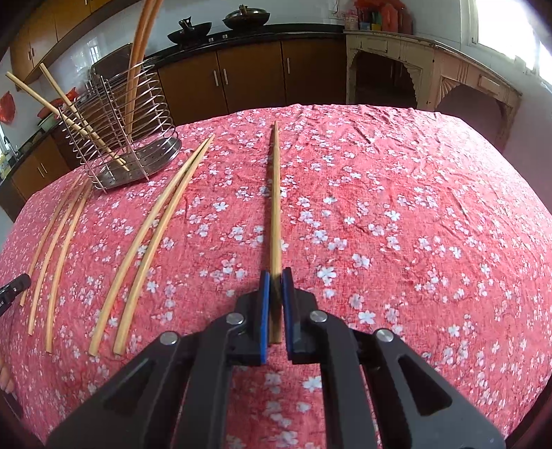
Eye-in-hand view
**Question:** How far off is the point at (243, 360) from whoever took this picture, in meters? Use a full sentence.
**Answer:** The range from the camera to the point at (243, 360) is 0.061 meters.

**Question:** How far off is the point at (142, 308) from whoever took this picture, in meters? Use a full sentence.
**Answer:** The range from the camera to the point at (142, 308) is 0.119 meters.

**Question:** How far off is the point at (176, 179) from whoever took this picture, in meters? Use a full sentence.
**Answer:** The range from the camera to the point at (176, 179) is 0.198 meters.

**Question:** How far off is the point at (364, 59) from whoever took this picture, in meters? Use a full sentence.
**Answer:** The range from the camera to the point at (364, 59) is 0.916 meters.

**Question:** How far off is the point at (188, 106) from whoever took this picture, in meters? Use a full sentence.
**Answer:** The range from the camera to the point at (188, 106) is 1.111 meters.

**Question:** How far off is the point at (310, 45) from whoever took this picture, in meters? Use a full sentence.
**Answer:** The range from the camera to the point at (310, 45) is 0.917 meters.

